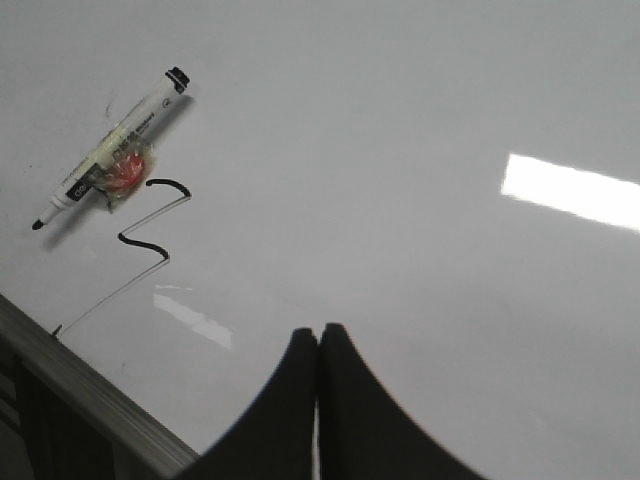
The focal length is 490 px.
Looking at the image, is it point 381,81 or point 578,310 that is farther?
point 381,81

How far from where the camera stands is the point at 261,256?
0.28 metres

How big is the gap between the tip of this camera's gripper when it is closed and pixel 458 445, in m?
0.13

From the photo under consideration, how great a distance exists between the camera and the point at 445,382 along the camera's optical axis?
0.23 m

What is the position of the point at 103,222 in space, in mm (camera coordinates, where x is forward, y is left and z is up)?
(332, 148, 5)

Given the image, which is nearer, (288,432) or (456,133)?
(288,432)

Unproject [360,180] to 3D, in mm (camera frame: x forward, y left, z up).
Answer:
(277, -21, 28)

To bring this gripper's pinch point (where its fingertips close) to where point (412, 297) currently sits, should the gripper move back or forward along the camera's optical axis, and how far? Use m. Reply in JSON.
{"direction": "forward", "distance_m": 0.128}

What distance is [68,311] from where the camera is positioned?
1.029 feet

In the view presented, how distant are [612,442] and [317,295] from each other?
0.14 meters

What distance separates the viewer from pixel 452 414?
0.22 meters

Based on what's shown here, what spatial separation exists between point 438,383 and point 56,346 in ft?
0.75

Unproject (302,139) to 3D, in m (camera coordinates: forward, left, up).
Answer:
(0.300, 0.013, 0.055)

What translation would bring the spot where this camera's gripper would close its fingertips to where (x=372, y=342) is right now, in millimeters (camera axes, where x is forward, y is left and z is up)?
(128, -24, -25)

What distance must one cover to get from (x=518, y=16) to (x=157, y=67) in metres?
0.25

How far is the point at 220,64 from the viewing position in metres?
0.34

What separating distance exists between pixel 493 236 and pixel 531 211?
2.1cm

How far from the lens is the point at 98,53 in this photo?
392 millimetres

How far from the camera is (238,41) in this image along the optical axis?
13.59 inches

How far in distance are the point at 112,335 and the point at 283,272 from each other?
0.12 meters

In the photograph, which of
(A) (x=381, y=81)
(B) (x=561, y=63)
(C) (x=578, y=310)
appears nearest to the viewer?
(C) (x=578, y=310)

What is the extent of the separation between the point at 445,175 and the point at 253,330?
5.26 inches

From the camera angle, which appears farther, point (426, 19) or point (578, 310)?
point (426, 19)

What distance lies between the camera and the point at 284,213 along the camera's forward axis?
11.31 inches

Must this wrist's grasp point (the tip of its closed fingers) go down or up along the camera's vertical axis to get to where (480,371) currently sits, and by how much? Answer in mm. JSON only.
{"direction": "down", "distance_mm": 33}

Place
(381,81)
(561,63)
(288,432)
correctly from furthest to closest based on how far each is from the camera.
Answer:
1. (381,81)
2. (561,63)
3. (288,432)

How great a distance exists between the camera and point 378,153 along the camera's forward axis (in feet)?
0.91
